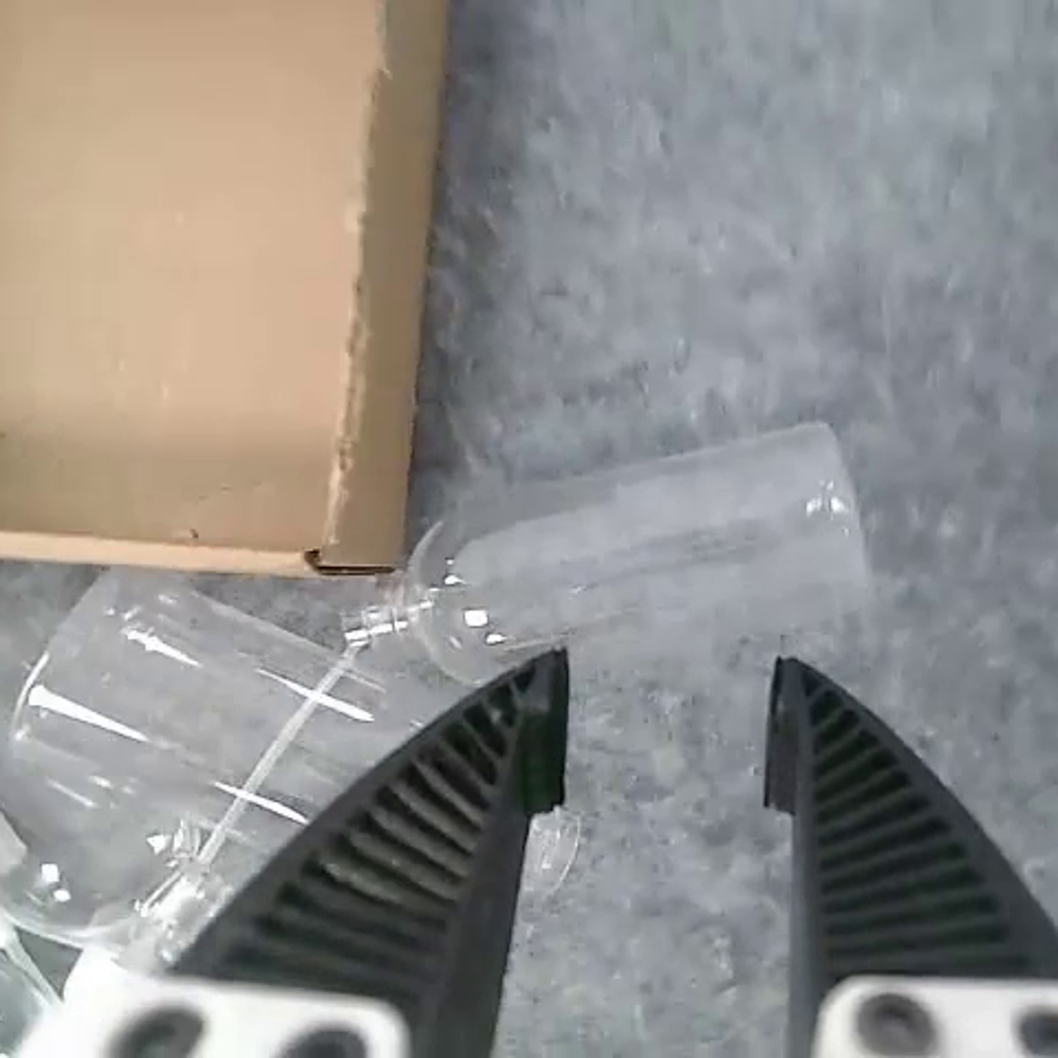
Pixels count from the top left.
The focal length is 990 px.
Which way, left or right, is the correct direction to pan the camera to centre the bottle at column 732, row 538? Answer: Right.
Was the camera aimed too far left to have the cardboard box at column 195, row 181 centred? Answer: No.
